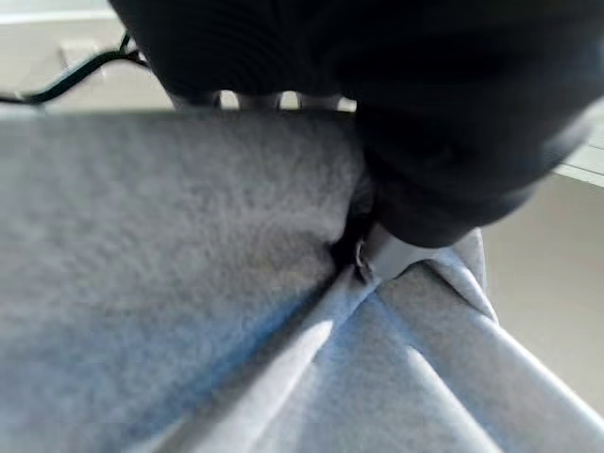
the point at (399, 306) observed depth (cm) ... 11
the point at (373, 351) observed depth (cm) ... 10
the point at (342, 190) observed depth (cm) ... 8
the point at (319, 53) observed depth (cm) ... 5
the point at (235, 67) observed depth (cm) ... 6
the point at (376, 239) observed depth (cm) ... 9
